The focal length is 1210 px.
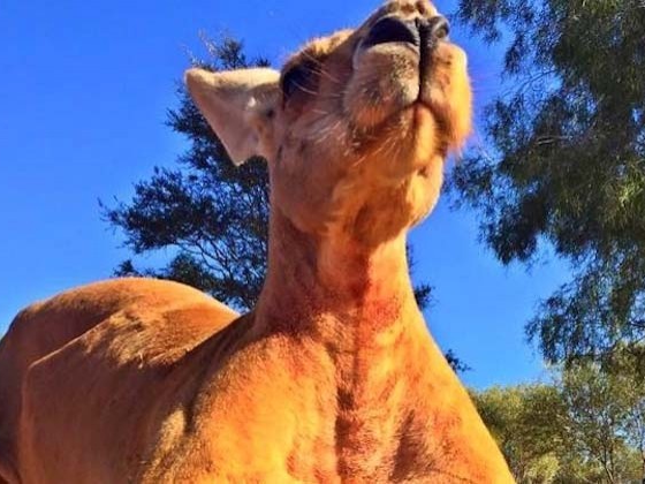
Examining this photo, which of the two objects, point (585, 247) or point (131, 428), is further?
point (585, 247)

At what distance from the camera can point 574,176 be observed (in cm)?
2112

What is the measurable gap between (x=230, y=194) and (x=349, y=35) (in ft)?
70.7

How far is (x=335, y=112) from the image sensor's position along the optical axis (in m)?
4.05

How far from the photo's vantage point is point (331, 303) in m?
4.19

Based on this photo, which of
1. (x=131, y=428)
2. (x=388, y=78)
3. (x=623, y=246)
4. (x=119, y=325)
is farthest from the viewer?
(x=623, y=246)

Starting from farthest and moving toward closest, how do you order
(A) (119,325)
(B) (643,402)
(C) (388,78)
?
(B) (643,402) → (A) (119,325) → (C) (388,78)

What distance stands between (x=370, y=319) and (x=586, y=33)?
17420 millimetres

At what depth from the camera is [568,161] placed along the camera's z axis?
21.3 m

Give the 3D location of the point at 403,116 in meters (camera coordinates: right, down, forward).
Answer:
(0.26, -0.40, 3.90)

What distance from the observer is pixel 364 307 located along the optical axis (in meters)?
4.18

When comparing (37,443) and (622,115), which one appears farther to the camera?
(622,115)

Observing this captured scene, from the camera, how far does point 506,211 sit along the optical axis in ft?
78.0

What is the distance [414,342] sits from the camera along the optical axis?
431 cm

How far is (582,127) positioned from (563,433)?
2586 centimetres

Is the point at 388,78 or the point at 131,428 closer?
the point at 388,78

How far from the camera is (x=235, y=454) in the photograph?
3909 mm

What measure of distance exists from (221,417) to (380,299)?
0.68 meters

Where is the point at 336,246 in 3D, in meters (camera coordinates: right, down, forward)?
(0.05, 0.01, 4.18)

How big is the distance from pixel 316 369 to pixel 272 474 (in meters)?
0.41

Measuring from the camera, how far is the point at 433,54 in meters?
3.90

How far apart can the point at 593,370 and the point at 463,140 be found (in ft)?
96.9

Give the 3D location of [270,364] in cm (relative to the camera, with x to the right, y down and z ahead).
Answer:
(-18, 42, 413)
